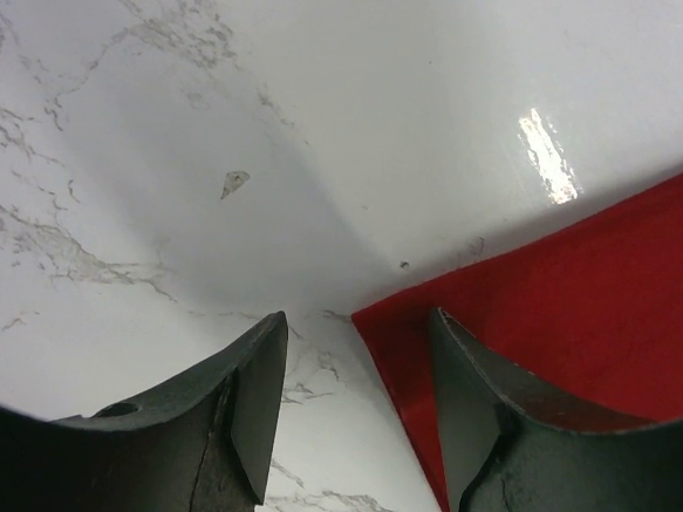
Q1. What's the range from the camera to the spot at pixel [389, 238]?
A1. 154 mm

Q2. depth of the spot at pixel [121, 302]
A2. 161 mm

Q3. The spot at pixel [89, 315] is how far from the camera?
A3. 162 mm

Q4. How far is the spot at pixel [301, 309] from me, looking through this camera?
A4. 162 mm

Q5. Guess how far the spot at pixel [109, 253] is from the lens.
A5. 155 mm

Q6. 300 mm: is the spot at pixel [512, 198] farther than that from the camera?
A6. no

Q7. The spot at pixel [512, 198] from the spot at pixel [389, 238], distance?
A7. 43 mm

